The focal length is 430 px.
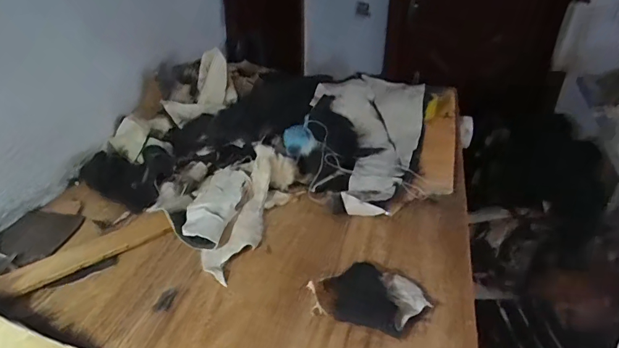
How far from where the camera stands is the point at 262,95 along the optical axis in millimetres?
1098

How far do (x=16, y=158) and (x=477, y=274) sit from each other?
1.783m

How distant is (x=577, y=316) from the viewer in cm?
158.2

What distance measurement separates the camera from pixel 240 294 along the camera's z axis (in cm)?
60.4

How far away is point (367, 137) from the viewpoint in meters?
0.967

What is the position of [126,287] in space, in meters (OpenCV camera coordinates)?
(-0.269, 0.167, 0.627)

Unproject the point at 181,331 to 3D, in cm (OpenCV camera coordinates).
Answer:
(-16.5, 20.4, 55.2)

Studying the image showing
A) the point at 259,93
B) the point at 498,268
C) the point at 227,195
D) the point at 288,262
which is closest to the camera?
the point at 288,262

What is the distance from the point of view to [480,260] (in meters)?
1.914

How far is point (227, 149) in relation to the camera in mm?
900

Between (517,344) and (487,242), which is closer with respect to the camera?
(517,344)

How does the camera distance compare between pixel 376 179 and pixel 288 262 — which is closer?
pixel 288 262

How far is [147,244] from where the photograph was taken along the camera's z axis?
0.701m

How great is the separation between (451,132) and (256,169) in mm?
564

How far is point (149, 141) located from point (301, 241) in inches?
17.89

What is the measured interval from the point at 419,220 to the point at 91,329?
0.526 m

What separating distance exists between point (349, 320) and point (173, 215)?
36.7cm

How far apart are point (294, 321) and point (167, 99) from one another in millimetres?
621

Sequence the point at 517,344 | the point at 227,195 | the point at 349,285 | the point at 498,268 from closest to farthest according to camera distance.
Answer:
the point at 349,285 < the point at 227,195 < the point at 517,344 < the point at 498,268

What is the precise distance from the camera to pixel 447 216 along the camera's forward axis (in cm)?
75.9

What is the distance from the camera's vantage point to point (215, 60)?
101.1 cm

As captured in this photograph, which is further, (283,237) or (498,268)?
(498,268)

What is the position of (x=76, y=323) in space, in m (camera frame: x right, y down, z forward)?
(-0.306, 0.196, 0.559)
